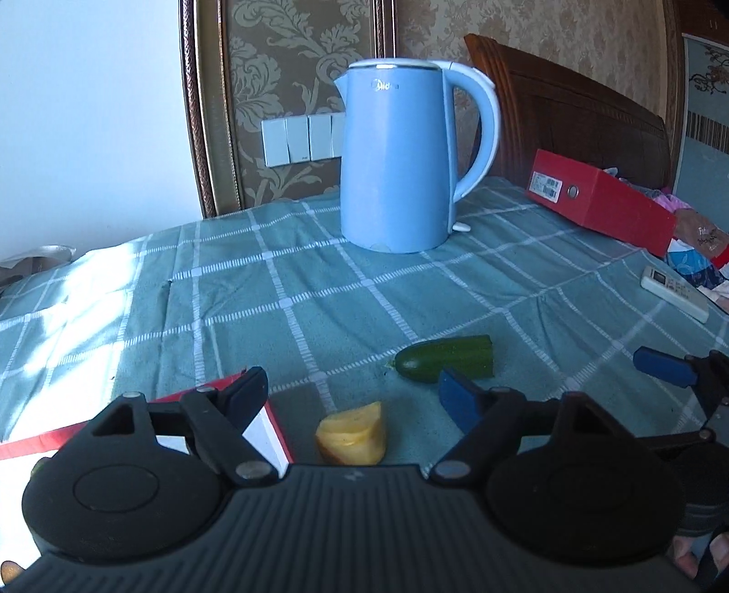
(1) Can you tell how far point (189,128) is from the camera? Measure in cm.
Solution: 48.4
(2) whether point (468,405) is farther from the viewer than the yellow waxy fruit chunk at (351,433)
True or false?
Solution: False
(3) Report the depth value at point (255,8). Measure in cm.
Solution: 42.7
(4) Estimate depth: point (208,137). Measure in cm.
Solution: 51.1
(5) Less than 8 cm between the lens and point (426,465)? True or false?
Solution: False
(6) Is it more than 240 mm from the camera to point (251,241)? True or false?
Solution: True
